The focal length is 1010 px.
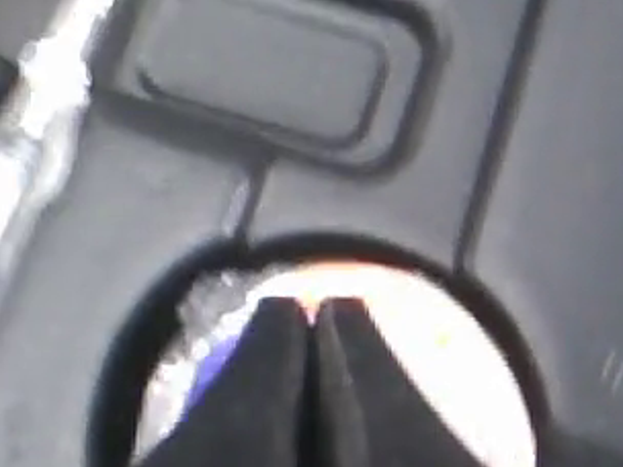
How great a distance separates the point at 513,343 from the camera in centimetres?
15.2

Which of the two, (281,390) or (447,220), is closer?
(281,390)

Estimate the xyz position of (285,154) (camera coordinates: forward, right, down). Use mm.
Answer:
(161, -4, -13)

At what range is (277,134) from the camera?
0.530ft

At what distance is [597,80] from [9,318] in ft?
0.324

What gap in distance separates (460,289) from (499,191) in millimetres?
16

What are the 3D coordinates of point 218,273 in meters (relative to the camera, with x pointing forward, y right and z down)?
(0.160, -0.015, 0.006)

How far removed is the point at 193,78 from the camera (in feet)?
0.544

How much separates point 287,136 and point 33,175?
4.1 cm

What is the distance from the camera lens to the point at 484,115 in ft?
0.524

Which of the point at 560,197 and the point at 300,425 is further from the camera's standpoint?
the point at 560,197

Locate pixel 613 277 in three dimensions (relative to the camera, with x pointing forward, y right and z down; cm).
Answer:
(15.2, 4.4, 0.6)

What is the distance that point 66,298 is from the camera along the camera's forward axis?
0.157 metres

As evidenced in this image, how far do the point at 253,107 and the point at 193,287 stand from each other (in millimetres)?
31

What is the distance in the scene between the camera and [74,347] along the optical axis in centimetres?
15.5

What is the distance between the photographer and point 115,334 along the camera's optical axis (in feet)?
0.509

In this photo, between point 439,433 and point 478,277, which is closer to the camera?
point 439,433

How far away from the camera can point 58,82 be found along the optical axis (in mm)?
163

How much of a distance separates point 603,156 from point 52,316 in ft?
0.288

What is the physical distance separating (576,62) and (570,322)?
41 millimetres

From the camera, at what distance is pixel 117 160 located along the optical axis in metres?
0.163
